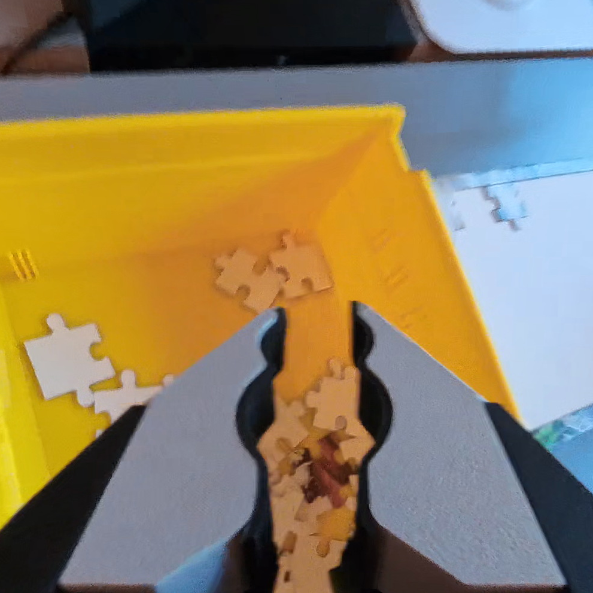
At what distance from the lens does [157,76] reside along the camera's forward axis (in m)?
0.33

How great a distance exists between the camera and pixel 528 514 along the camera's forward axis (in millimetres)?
67

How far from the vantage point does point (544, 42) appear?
1.545 feet

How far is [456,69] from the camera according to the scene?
0.42 metres

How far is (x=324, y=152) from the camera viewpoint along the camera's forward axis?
0.26 meters

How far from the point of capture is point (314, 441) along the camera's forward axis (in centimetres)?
27.6

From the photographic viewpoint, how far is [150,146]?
0.21 meters

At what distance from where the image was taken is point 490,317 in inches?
13.74

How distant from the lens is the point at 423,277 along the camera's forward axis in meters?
0.24
